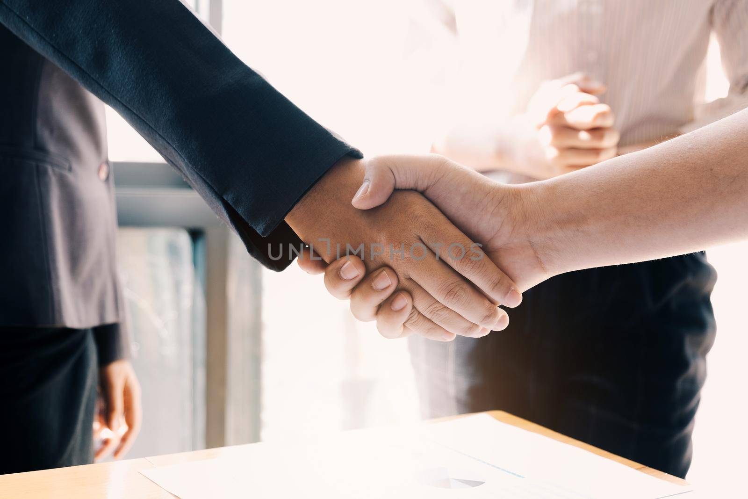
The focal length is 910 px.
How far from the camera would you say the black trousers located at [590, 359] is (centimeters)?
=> Roughly 115 centimeters.
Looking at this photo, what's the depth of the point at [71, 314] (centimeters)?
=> I'd say 111 centimeters.
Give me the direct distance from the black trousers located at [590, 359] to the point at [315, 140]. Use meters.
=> They're about 0.44 meters apart.
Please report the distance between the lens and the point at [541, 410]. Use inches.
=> 46 inches or so.
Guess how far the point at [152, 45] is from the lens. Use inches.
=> That's 40 inches.
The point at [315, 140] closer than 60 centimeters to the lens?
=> no
